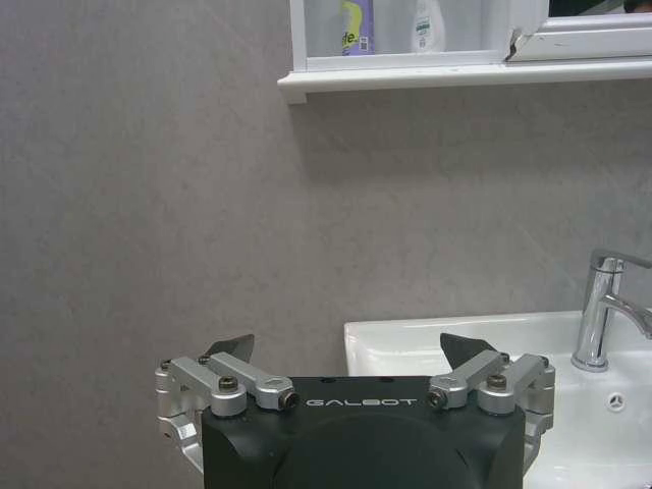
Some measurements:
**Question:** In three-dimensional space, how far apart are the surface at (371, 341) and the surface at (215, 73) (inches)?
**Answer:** 19.5in

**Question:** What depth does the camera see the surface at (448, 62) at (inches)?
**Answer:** 20.6in

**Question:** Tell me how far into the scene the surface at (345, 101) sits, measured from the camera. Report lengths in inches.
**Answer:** 24.7in

